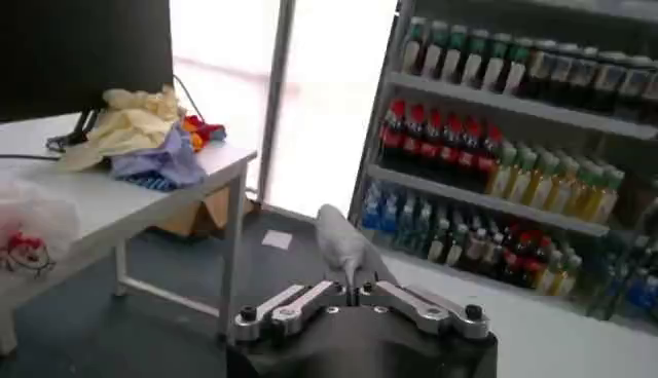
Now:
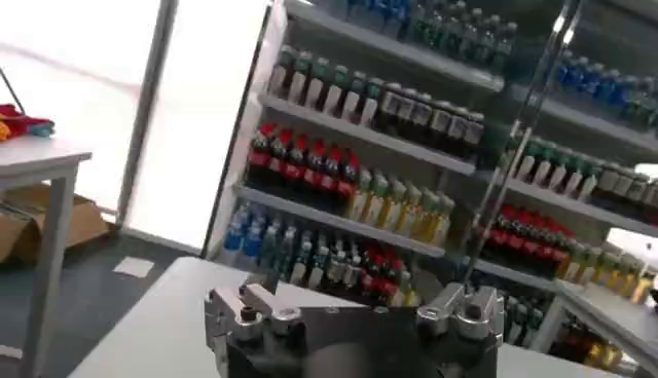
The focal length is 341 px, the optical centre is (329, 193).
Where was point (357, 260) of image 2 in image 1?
[499, 238]
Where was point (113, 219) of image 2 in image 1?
[254, 197]
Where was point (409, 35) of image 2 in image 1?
out of view
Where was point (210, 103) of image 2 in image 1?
[332, 83]
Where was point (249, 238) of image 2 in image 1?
[385, 216]
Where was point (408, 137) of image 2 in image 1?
[564, 101]
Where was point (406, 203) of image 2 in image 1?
[559, 177]
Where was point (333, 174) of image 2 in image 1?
[472, 149]
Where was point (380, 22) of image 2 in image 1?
out of view
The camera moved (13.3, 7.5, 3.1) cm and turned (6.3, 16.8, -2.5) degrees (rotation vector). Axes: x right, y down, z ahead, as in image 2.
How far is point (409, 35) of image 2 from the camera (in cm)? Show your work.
Same point in image 1: out of view, so can't triangulate
Estimated depth ≈ 130.4 cm
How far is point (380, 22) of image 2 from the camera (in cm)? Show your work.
Same point in image 1: out of view, so can't triangulate
Estimated depth ≈ 128.6 cm
